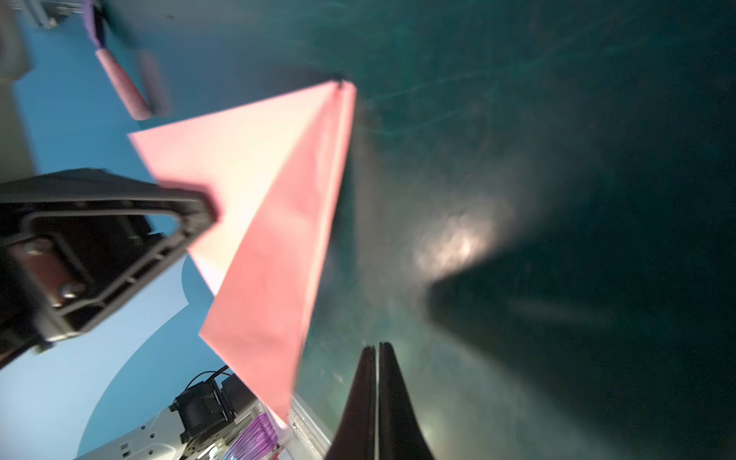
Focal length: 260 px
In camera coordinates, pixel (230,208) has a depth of 12.5 cm.
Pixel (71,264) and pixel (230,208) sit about 6.8 cm from each other.
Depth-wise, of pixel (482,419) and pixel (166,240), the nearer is pixel (482,419).
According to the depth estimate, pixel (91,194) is 10.9 cm from the camera.
